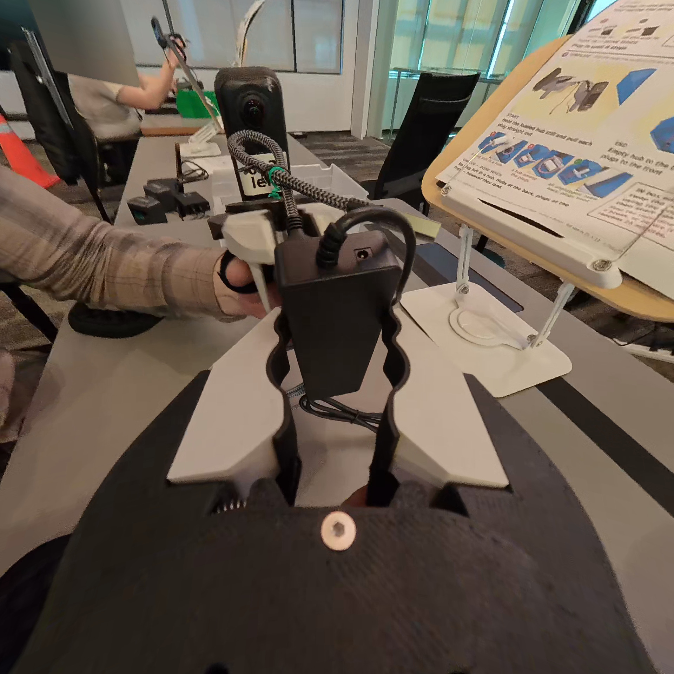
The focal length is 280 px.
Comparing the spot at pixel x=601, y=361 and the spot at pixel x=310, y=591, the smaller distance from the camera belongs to the spot at pixel x=310, y=591.
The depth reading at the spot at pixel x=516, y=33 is 191.0 in.
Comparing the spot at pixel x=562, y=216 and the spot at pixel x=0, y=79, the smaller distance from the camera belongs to the spot at pixel x=562, y=216.
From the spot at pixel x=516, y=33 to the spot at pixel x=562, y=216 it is 292.4 in.
